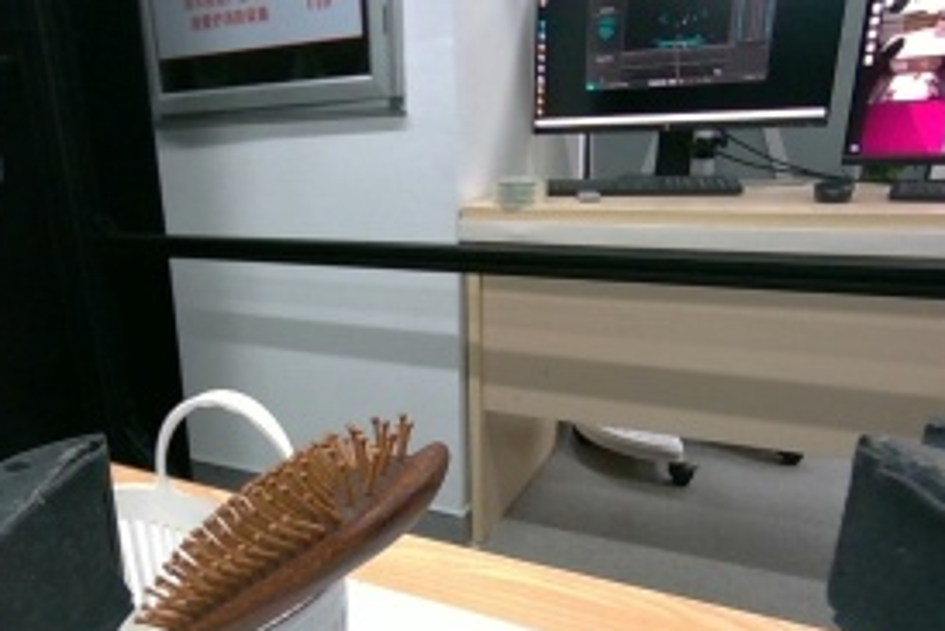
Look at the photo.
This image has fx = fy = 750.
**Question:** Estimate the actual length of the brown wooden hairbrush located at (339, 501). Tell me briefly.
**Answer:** Maybe 0.112 m.

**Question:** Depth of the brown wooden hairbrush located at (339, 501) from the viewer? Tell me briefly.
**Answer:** It's about 0.239 m away.

